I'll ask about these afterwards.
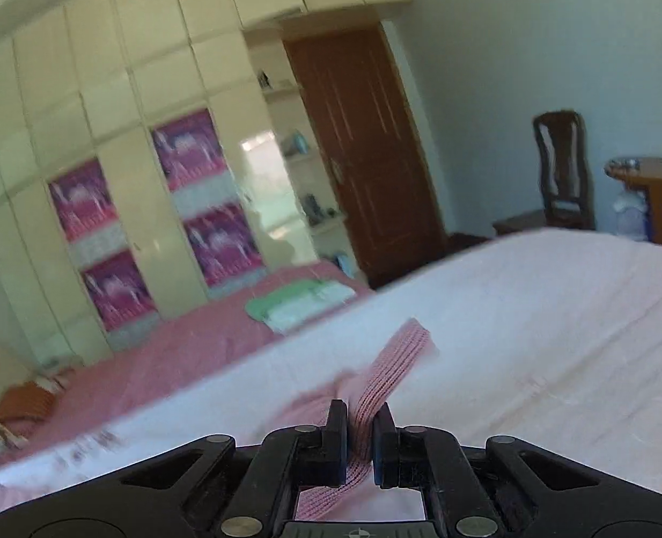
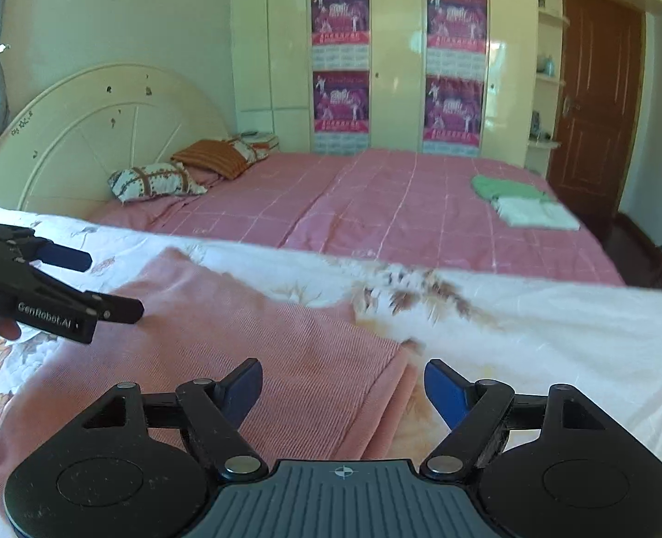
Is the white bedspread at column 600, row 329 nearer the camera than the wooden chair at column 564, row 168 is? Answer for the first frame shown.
yes
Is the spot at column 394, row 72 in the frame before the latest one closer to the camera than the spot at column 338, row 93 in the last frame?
no
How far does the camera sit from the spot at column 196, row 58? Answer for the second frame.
about 1.73 m
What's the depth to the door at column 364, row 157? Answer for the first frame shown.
about 3.07 m
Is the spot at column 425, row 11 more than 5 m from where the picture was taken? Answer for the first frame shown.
no
